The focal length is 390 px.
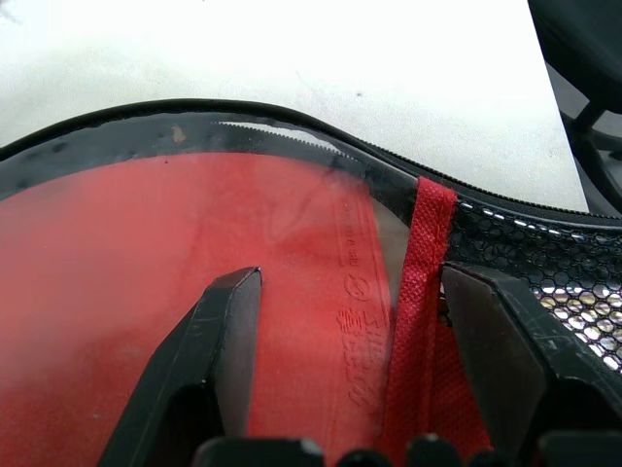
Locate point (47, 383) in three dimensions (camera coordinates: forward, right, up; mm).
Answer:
(93, -65, -37)

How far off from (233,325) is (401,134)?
0.377ft

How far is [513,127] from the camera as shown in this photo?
0.17 m

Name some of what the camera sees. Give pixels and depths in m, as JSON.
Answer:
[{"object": "table tennis paddle", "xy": [174, 292], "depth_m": 0.108}, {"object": "red fabric strip", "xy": [419, 292], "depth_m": 0.107}]

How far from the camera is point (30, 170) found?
11.7 cm

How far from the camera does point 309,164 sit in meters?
0.13

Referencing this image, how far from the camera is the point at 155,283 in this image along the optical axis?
0.11m

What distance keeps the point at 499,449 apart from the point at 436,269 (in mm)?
48

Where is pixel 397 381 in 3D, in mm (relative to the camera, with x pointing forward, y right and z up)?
(98, 22, -37)

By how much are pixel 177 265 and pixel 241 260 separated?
0.061ft

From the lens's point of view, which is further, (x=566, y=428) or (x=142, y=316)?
(x=142, y=316)

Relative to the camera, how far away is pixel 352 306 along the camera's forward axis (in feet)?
0.35

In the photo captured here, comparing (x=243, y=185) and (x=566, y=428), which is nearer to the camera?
(x=566, y=428)

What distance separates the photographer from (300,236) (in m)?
0.12

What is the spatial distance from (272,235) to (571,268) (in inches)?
3.43

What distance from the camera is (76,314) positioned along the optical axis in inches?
4.01

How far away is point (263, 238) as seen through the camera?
117mm

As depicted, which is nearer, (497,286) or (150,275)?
(497,286)
